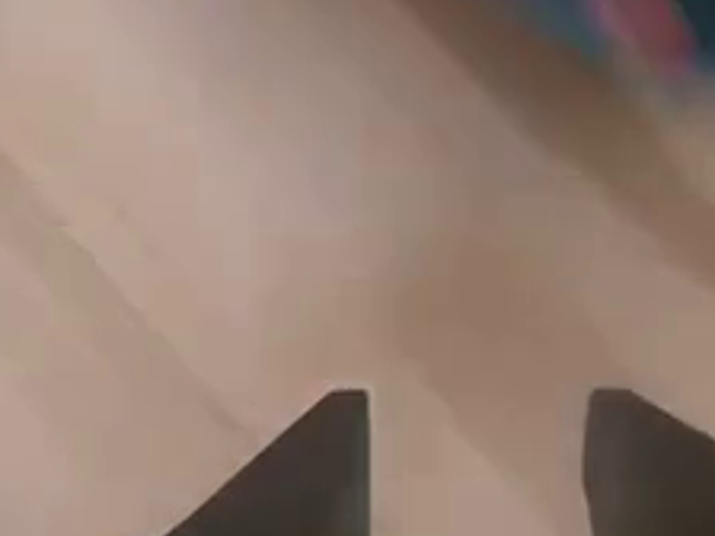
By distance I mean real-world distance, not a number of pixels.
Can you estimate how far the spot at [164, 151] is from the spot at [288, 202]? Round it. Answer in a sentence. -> The Euclidean distance from the spot at [288, 202] to the spot at [164, 151] measures 4 centimeters.
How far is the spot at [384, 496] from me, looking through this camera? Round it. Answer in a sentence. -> The spot at [384, 496] has a depth from the camera of 29 centimeters.
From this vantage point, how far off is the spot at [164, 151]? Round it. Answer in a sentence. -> Judging by eye, the spot at [164, 151] is 29 centimeters from the camera.
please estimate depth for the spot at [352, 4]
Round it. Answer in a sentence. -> The range from the camera to the spot at [352, 4] is 29 centimeters.
